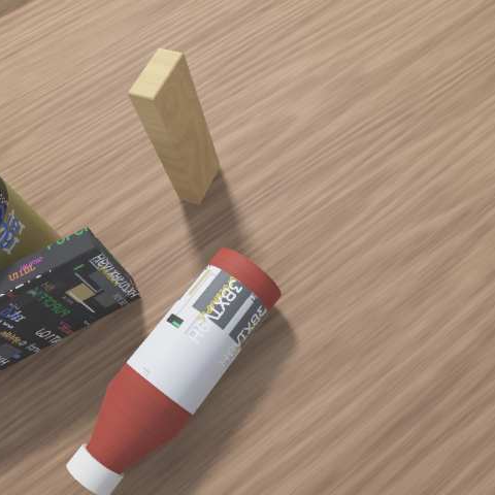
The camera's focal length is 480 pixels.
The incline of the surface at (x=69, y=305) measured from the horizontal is 90 degrees.
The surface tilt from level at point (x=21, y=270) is 0 degrees.
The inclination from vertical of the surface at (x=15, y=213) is 0 degrees.
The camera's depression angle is 61 degrees.
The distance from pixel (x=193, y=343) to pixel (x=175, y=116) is 14.6 centimetres.
